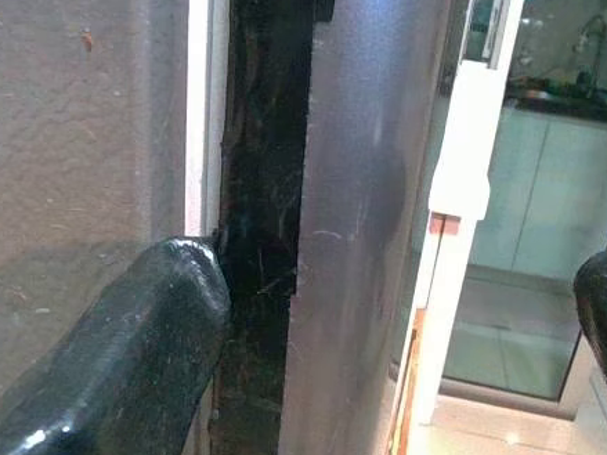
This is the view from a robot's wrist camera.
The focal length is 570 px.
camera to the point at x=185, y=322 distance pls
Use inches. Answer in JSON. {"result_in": 3.3}
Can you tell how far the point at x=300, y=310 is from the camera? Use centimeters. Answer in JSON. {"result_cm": 9.8}
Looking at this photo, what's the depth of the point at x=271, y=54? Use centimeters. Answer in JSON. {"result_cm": 8.3}
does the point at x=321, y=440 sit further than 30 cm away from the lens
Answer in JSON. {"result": false}
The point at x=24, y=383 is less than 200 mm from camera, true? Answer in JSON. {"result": true}
